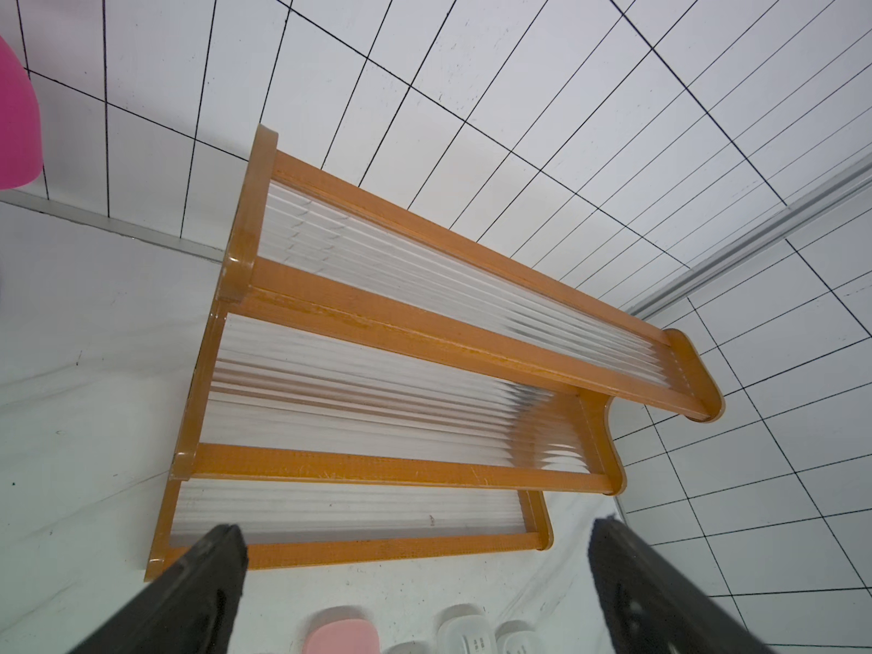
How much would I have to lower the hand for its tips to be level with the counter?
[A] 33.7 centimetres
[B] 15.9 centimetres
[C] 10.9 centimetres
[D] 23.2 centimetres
A

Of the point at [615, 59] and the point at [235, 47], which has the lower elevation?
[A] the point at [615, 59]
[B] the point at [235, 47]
B

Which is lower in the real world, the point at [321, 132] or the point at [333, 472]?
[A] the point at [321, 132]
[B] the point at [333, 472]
B

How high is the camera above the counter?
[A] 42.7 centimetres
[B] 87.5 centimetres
A

